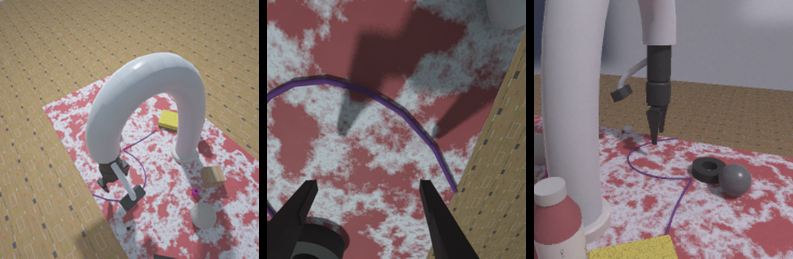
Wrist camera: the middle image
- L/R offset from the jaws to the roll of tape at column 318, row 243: 54 mm left.
